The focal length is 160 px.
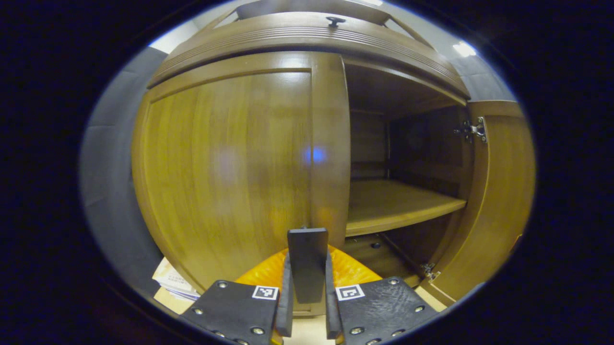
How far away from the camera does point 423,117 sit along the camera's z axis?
30.5 cm

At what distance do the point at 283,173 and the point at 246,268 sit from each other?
15.6 centimetres

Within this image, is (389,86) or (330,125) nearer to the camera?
(330,125)

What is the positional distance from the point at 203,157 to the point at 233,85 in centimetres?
9.4

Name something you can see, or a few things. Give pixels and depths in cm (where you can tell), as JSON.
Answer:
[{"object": "flat dark handle", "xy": [307, 263], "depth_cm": 10.5}, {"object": "small dark knob", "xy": [336, 20]}, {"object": "wooden shelf", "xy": [398, 201], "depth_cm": 23.7}]

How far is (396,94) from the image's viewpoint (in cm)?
23.0

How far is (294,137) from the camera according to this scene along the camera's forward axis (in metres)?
0.141

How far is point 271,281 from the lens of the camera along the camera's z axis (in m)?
0.081

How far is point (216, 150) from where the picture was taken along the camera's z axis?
5.33 inches

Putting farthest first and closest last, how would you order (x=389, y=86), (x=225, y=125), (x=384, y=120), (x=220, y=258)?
(x=384, y=120)
(x=389, y=86)
(x=220, y=258)
(x=225, y=125)

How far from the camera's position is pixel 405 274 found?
30.0cm

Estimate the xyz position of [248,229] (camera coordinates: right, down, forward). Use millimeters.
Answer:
(-63, 68, 150)

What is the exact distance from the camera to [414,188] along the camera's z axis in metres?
0.337

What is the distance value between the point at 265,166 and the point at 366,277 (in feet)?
0.447

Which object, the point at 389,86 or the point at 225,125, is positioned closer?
the point at 225,125

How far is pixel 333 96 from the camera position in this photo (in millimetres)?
131

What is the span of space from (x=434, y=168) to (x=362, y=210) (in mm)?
278

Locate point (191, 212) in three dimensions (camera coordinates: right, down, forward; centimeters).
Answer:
(-13.6, 5.0, 14.1)
